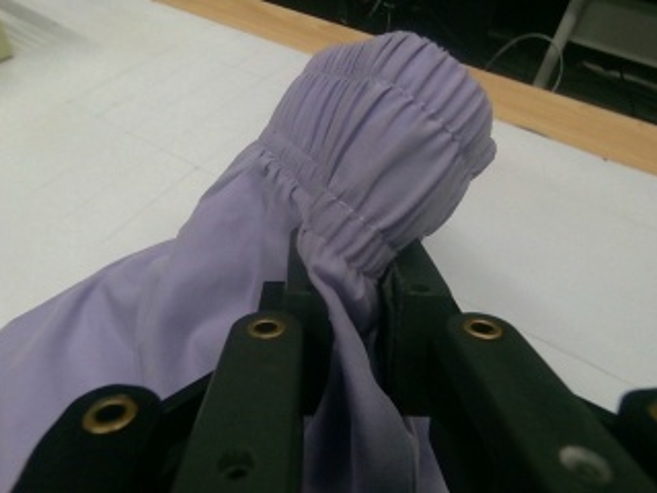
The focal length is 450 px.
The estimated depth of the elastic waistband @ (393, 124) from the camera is 0.090 m.
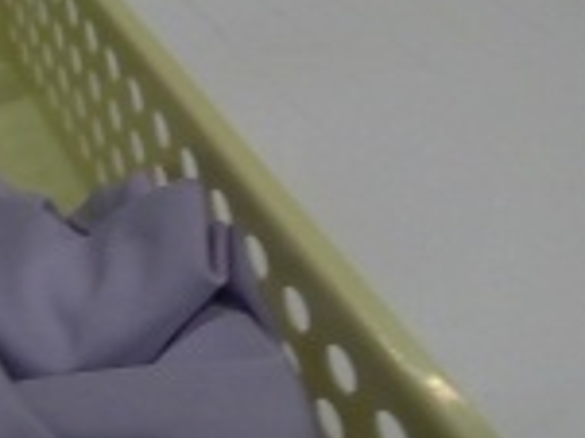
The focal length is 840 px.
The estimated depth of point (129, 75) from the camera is 0.200 m.
